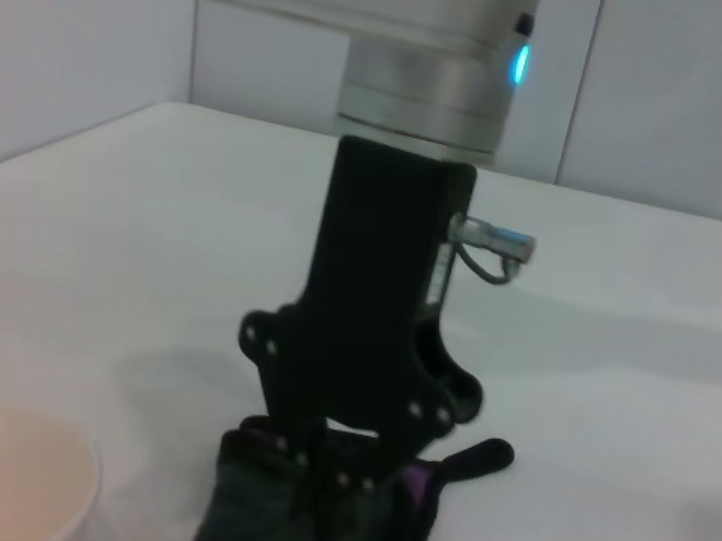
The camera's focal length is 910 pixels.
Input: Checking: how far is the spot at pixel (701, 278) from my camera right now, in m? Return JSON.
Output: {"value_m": 0.711}
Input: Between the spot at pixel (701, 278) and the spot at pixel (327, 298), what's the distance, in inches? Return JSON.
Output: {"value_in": 19.6}
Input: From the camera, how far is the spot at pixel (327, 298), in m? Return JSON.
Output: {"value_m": 0.296}
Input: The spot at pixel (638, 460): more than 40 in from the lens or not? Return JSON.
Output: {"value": false}
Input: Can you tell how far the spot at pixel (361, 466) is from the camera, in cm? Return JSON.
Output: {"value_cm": 31.2}
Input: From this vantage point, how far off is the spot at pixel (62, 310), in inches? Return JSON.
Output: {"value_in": 20.1}
